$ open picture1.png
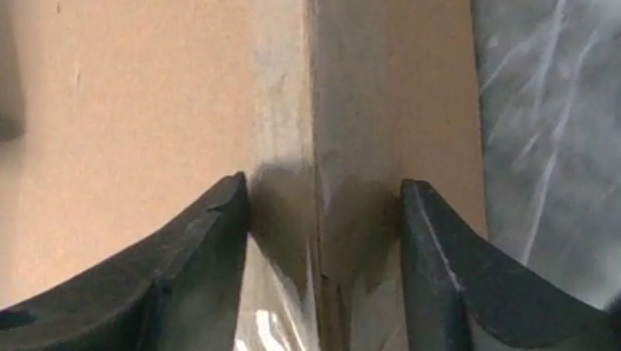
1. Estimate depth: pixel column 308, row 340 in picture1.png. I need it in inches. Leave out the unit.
5.3
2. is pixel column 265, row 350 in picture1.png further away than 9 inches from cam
no
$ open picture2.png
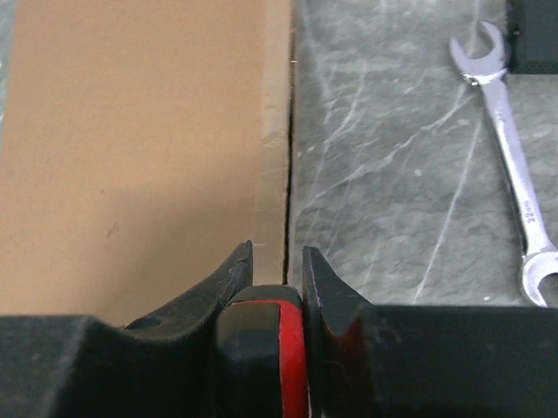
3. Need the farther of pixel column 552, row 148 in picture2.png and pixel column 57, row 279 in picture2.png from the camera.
pixel column 552, row 148 in picture2.png
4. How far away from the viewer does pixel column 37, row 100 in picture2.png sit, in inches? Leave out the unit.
9.6
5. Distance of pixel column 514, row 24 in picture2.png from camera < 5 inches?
no
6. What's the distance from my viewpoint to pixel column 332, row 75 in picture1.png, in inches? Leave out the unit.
5.3
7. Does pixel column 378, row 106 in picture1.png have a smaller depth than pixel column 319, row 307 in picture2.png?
no
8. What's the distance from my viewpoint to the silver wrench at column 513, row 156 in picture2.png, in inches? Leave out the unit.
10.9
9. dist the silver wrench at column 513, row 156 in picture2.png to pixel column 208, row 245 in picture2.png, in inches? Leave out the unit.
9.2
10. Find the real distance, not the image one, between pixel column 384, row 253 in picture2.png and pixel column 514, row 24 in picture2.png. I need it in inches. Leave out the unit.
8.0
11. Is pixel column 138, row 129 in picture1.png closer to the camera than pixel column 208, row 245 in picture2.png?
yes
